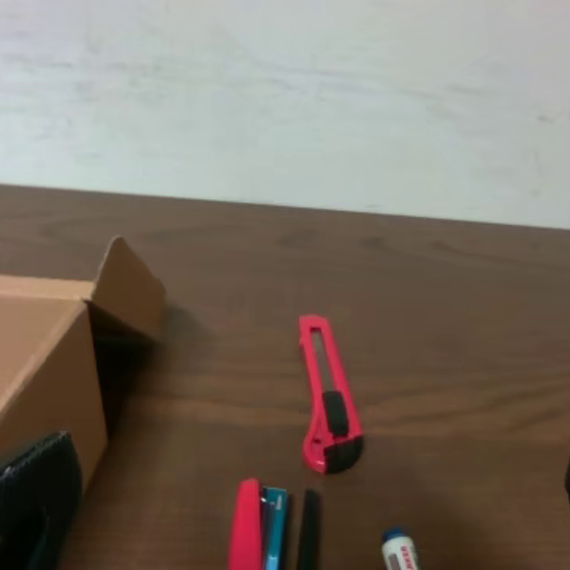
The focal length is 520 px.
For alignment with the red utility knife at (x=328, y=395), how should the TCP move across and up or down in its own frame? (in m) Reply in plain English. The sideways and vertical offset from the gripper's axis to the red utility knife at (x=328, y=395) is 0.004 metres to the right and 0.134 metres down.
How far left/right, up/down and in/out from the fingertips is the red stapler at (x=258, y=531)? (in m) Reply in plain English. It needs 0.029 metres to the left, 0.133 metres down and 0.097 metres forward.
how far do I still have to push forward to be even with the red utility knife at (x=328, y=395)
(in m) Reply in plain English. Around 0.202 metres forward.
